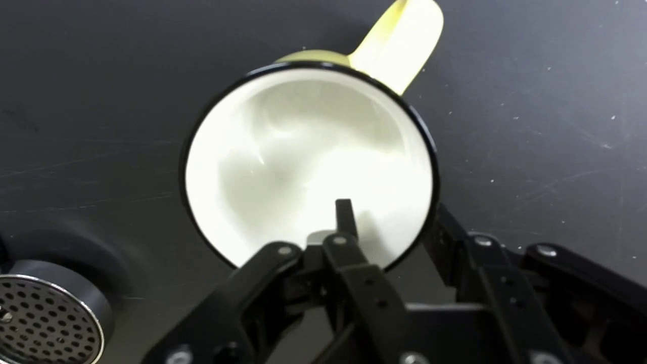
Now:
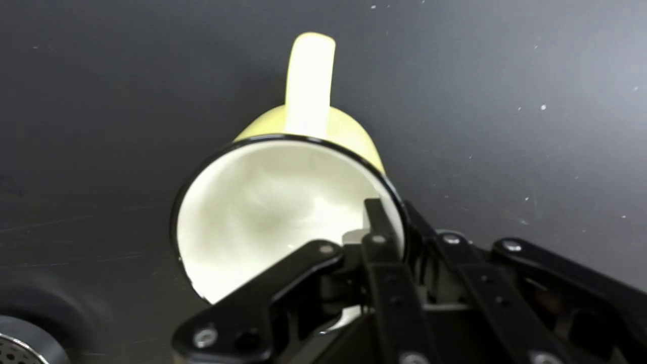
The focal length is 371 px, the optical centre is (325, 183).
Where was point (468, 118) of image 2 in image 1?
[551, 17]
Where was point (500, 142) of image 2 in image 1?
[588, 47]
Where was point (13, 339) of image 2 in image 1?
[50, 284]
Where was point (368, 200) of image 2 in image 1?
moved
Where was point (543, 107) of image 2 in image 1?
out of view
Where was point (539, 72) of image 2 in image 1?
out of view
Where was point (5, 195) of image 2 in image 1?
[20, 132]
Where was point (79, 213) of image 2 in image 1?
[101, 150]
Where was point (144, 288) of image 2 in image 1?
[178, 230]
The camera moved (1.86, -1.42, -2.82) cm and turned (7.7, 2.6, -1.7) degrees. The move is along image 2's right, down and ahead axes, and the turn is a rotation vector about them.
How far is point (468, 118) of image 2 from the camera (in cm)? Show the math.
Same point in image 1: (551, 17)
Lens distortion: small
Without the rotation = (551, 17) rotated by (-7.7, -2.6, 1.7) degrees = (522, 83)
Disparity in x = 522 - 468 = 54 px
Pixels from centre = 522 - 325 = 197 px
Depth = (focal length · move right - pixels from centre · move ahead) / disparity = (371 · 1.86 - 197 · (-2.82)) / 54 = (690.06 - (-555.54)) / 54 = 1245.6 / 54 = 23.1 cm
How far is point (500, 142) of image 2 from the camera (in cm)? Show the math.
Same point in image 1: (588, 47)
Lens distortion: small
Without the rotation = (588, 47) rotated by (-7.7, -2.6, 1.7) degrees = (557, 111)
Disparity in x = 557 - 500 = 57 px
Pixels from centre = 557 - 325 = 232 px
Depth = (focal length · move right - pixels from centre · move ahead) / disparity = (371 · 1.86 - 232 · (-2.82)) / 57 = (690.06 - (-654.24)) / 57 = 1344.3 / 57 = 23.6 cm
